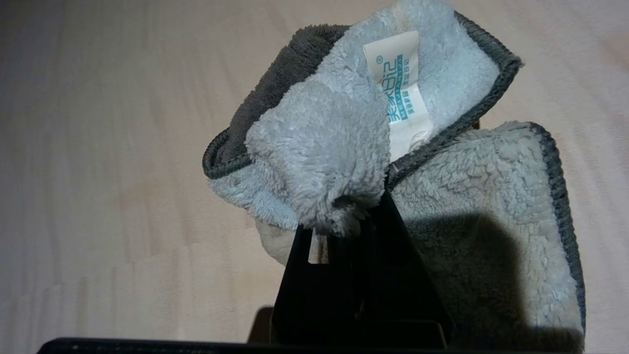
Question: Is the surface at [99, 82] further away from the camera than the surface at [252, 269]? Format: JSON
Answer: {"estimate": true}

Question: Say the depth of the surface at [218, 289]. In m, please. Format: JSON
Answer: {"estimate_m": 0.144}

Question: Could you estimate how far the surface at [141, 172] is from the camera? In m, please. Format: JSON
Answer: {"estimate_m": 0.168}

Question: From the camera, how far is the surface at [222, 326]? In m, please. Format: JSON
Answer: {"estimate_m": 0.140}

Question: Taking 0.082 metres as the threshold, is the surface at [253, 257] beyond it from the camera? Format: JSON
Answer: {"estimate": true}

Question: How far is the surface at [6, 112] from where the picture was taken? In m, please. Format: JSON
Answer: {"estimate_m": 0.201}

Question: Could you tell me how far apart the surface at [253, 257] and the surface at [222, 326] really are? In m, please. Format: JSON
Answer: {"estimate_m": 0.033}

